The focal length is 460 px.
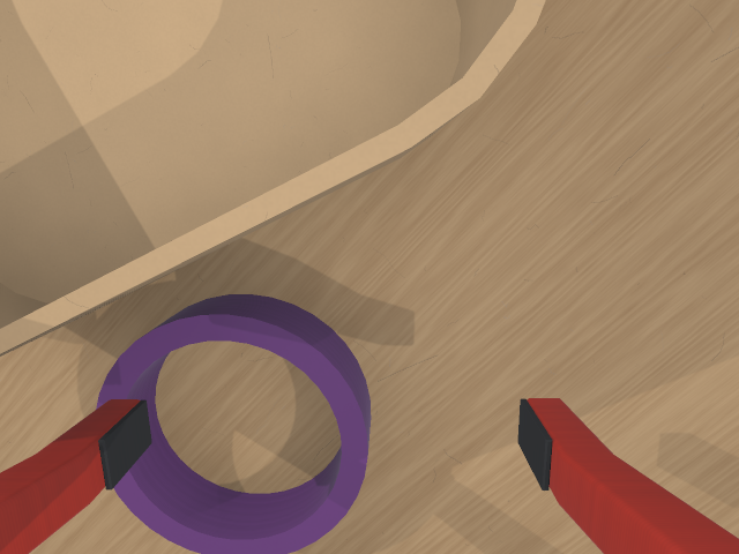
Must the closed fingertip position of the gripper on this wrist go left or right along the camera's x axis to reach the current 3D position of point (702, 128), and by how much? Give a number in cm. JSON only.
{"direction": "right", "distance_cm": 11.8}

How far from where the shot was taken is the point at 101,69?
5.90 inches

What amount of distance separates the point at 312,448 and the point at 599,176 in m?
0.145

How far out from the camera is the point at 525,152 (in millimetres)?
153

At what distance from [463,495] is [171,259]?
15.7 cm

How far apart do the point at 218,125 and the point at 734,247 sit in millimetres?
179

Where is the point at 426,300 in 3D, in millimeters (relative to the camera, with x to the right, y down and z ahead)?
(21, 9, 166)

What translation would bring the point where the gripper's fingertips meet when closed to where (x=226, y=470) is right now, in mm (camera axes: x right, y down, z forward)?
(-48, 39, 61)

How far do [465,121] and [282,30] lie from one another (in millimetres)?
65

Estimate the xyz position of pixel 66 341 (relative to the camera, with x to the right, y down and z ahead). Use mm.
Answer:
(-116, 25, 176)

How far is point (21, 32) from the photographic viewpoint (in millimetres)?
148

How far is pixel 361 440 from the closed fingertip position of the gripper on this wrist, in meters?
0.032

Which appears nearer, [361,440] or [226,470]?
[361,440]

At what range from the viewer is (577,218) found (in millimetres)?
157

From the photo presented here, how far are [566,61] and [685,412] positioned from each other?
13.3 centimetres

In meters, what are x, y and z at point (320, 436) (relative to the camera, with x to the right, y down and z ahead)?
(-0.019, 0.063, 0.181)

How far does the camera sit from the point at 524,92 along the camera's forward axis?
0.487ft

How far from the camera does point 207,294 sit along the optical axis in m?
0.169

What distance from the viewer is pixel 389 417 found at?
0.177 m

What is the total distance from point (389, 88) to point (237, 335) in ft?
0.304

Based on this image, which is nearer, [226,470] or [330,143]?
[330,143]

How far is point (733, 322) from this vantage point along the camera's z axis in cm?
16.3

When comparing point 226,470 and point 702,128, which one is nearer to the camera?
point 702,128

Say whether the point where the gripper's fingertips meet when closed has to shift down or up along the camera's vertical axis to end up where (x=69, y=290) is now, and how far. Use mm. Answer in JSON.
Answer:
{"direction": "up", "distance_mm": 34}

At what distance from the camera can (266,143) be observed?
0.153m
